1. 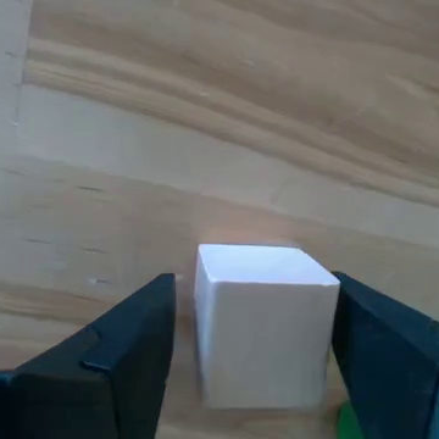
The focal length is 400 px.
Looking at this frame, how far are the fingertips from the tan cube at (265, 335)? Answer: 24 millimeters
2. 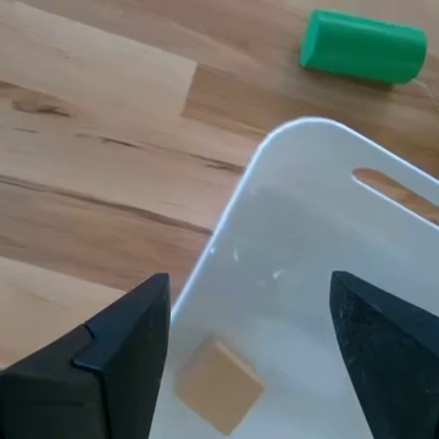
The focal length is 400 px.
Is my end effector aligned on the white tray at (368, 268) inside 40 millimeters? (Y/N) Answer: N
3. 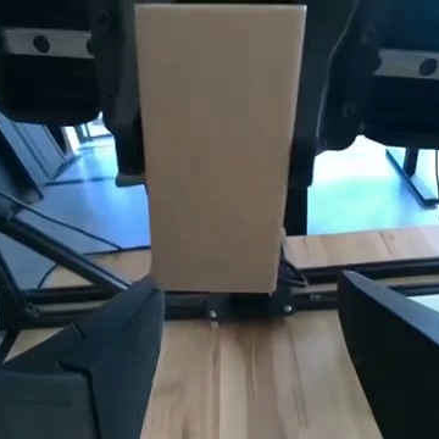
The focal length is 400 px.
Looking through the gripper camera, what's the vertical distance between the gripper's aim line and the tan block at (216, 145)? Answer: up: 41 millimeters
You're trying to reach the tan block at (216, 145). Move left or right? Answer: left
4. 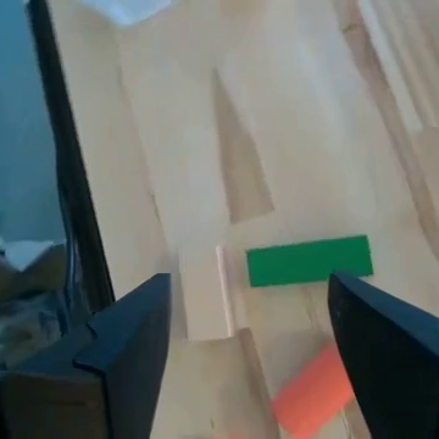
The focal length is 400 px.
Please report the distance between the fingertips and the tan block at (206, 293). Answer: 159 millimeters
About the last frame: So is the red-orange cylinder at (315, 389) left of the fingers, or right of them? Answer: right
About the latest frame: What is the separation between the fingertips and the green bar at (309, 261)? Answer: 145 millimeters
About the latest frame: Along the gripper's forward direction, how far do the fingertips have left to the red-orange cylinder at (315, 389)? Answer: 83 millimeters
